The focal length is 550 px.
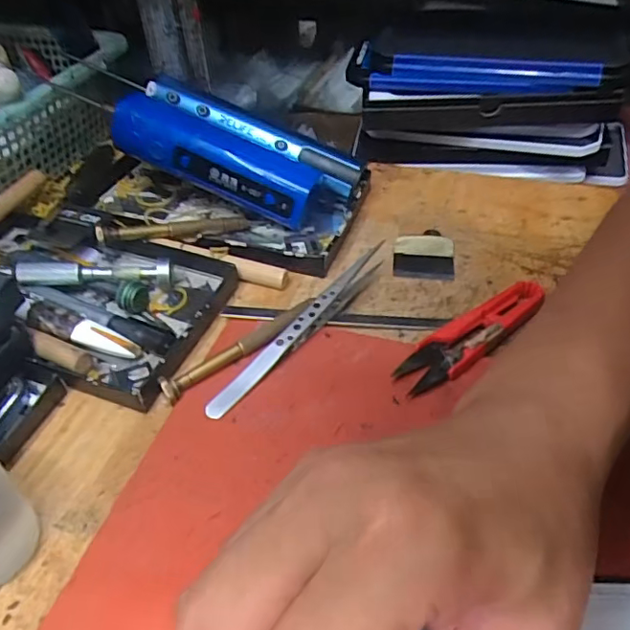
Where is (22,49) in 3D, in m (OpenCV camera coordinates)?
(-0.219, -0.199, 0.412)

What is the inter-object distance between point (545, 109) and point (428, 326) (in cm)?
19.5

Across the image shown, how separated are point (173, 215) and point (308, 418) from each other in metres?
0.18

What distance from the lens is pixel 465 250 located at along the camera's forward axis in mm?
336

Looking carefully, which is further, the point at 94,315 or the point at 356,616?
the point at 94,315

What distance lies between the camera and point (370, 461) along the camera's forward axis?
0.495 feet

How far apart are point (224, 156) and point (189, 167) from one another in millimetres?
23

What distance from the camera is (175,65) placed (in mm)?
373

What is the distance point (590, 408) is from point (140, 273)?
0.23 m

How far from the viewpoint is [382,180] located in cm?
39.6

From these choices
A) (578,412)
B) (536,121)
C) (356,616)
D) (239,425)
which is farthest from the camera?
(536,121)

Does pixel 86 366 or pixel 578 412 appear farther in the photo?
pixel 86 366

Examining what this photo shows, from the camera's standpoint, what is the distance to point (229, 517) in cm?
21.6

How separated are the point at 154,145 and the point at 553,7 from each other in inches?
14.22

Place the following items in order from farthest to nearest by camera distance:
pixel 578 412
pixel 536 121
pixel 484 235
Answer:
pixel 536 121 → pixel 484 235 → pixel 578 412

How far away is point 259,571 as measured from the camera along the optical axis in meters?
0.14

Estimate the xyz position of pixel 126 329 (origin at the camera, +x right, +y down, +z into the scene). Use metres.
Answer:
(-0.095, 0.008, 0.279)

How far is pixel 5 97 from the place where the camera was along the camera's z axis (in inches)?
12.74

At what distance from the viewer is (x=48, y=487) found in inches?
9.15

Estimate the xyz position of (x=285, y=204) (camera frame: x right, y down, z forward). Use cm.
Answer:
(-1.8, -6.6, 33.0)

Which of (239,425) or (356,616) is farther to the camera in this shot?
(239,425)

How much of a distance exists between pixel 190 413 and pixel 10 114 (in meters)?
0.22

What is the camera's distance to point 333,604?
0.13 metres
